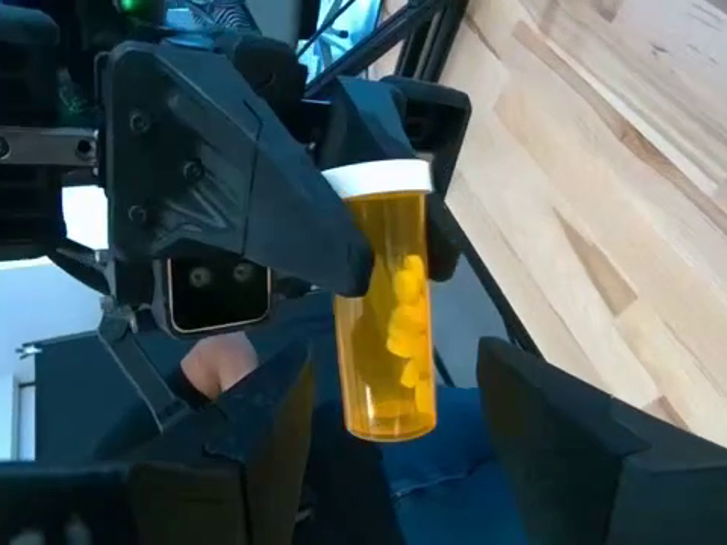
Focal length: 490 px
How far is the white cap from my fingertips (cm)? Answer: Looks like 4.0 centimeters.
